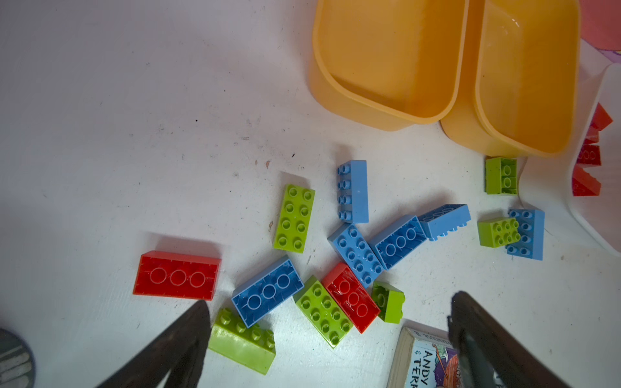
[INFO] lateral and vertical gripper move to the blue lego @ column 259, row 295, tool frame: Left 5.1 cm, then down 9.8 cm.
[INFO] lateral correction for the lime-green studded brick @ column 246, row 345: Left.
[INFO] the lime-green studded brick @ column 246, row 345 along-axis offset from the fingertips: 5.6 cm.
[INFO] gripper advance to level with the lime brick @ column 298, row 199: 13.9 cm.
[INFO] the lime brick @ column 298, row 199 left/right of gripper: Left.
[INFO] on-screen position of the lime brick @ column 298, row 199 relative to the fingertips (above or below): Above.
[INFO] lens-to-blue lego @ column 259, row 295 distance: 21.8 cm.
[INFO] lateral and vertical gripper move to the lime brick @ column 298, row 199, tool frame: Left 1.2 cm, then down 2.3 cm.
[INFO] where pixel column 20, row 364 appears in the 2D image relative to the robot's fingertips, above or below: Below.
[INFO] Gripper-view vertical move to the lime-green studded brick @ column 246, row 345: Down.
